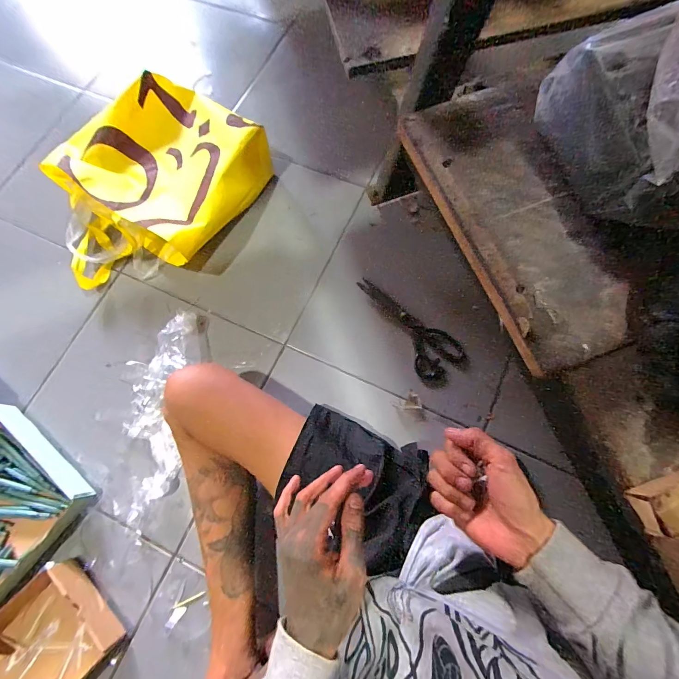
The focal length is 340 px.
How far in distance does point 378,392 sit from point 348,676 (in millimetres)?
396

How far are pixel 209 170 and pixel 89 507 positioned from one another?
643 mm

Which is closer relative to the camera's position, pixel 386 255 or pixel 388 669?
pixel 388 669

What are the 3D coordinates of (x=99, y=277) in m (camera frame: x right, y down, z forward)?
(-0.496, -0.127, 0.700)

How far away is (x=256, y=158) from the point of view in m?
0.698

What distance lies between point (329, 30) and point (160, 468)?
3.639 ft

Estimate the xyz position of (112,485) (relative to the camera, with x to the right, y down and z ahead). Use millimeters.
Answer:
(-394, 254, 590)

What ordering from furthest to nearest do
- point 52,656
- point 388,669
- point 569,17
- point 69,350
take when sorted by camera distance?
point 69,350 > point 52,656 > point 569,17 > point 388,669

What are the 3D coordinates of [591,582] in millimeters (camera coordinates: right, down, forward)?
(200, 193, 269)

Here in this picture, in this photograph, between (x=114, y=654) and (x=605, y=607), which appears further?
(x=114, y=654)

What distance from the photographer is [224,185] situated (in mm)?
650

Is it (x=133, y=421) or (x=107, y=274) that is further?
(x=107, y=274)

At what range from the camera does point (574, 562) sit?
27.7cm

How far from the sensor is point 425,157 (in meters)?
0.466

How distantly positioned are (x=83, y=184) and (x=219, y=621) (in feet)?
2.539

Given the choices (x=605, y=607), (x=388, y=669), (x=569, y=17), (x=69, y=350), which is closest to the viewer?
(x=605, y=607)

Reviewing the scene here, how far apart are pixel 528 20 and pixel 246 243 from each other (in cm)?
59.1

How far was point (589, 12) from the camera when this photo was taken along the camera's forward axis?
1.343 feet

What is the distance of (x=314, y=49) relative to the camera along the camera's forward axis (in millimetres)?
895

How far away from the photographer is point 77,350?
0.665 meters

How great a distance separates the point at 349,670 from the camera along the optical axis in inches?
13.42

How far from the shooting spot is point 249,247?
0.773 metres

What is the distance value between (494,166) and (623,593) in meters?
0.477
